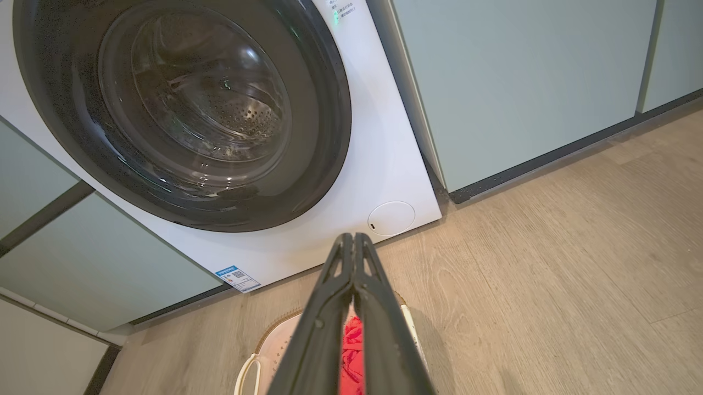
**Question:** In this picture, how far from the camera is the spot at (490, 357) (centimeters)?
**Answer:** Somewhere near 45.0 centimeters.

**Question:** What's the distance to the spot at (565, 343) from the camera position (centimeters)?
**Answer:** About 41.6 centimeters from the camera.

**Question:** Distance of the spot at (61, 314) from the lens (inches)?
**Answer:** I'd say 32.3 inches.

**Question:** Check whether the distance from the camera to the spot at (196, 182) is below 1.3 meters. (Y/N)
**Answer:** Y

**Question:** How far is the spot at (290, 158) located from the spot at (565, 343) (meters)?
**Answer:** About 0.556 meters.

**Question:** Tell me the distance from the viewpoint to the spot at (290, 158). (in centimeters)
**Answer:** It's about 50.7 centimeters away.

